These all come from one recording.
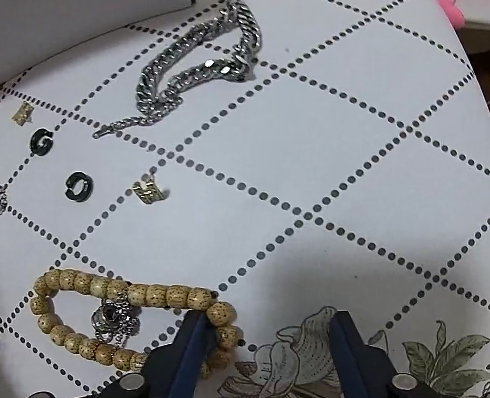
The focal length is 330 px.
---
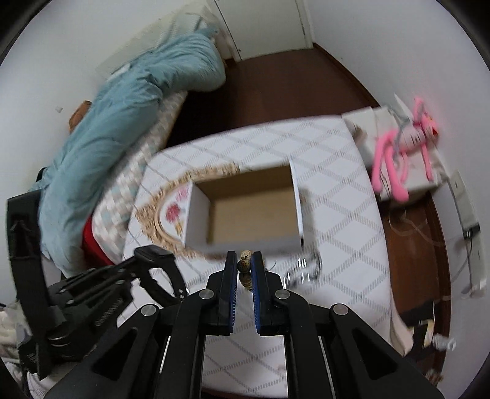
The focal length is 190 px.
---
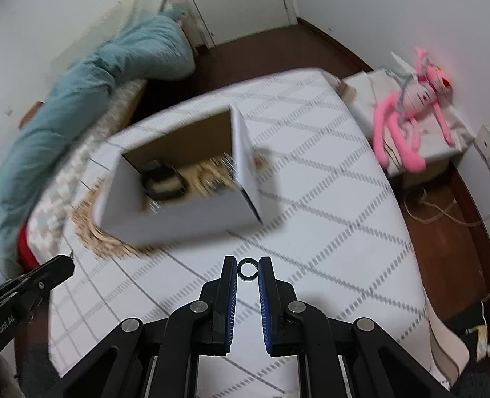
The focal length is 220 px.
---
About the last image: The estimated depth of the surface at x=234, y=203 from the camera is 19.6 cm.
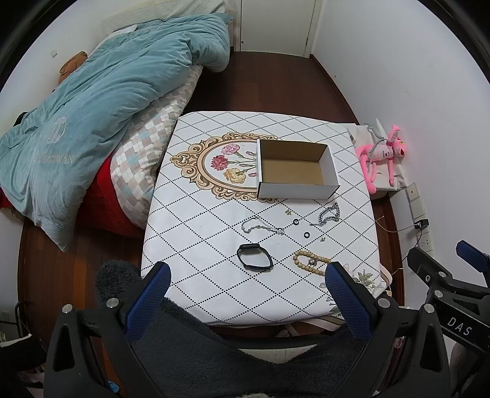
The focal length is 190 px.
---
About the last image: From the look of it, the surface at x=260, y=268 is 36.2 cm from the camera.
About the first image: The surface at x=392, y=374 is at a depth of 7.3 cm.
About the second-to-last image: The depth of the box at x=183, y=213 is 20.1 cm.
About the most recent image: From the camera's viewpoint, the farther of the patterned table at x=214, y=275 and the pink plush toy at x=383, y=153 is the pink plush toy.
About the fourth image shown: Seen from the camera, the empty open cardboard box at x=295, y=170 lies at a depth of 45.8 cm.
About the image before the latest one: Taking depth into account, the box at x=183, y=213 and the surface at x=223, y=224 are 4.5 cm apart.
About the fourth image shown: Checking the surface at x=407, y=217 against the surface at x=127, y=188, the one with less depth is the surface at x=127, y=188.
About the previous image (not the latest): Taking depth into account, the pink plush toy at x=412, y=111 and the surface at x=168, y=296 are 75.8 cm apart.
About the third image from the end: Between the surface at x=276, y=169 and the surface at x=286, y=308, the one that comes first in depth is the surface at x=286, y=308.
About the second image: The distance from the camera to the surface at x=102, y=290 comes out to 10.9 cm.
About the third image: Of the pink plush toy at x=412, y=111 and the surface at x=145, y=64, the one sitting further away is the surface at x=145, y=64.
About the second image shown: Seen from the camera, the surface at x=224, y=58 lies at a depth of 166.6 cm.
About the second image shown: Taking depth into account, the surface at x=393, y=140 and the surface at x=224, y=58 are 203.1 cm apart.
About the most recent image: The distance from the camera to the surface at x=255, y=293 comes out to 34.5 cm.
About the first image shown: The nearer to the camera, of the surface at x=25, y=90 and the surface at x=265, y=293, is the surface at x=265, y=293.
